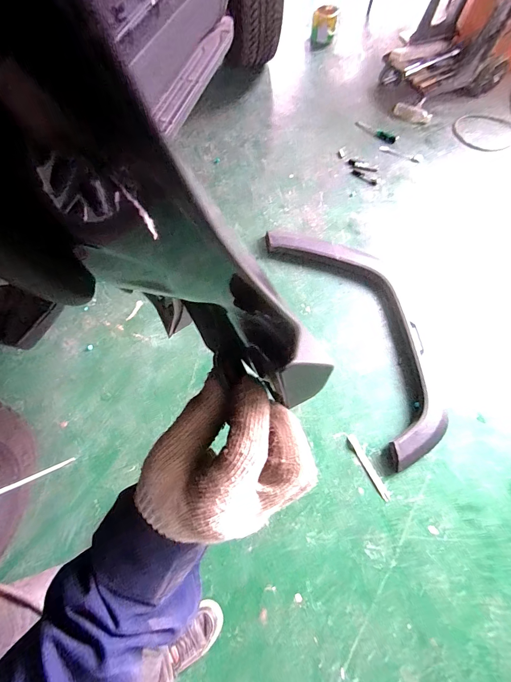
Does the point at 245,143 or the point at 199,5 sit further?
the point at 245,143

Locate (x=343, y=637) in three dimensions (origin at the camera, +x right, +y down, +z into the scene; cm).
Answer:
(25.2, 85.2, 91.2)

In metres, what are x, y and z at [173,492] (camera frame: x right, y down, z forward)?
(-0.050, 0.092, 0.192)

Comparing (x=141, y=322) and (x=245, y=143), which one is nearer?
(x=141, y=322)

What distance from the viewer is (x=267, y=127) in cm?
176.2

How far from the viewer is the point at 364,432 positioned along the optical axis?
1146 millimetres

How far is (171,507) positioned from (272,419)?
80 mm

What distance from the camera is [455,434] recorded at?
109.8cm

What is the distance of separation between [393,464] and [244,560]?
1.927 ft

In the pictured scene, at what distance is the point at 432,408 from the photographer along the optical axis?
1128mm

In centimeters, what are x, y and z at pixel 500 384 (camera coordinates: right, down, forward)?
(92.2, 16.5, 119.2)

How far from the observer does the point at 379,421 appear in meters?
1.164

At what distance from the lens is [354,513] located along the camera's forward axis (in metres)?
1.043

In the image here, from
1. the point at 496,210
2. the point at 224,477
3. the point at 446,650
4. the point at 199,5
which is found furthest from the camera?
the point at 496,210

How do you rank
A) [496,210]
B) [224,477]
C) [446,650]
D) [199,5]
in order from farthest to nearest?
[496,210] > [199,5] > [446,650] > [224,477]

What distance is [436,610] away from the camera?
92.9 centimetres

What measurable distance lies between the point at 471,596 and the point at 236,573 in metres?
0.699

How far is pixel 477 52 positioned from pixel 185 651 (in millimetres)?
2675

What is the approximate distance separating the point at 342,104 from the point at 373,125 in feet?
0.788

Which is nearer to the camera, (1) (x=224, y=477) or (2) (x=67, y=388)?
(1) (x=224, y=477)

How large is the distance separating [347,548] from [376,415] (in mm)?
446

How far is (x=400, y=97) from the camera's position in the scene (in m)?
1.703

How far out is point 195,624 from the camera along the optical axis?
89.3 cm
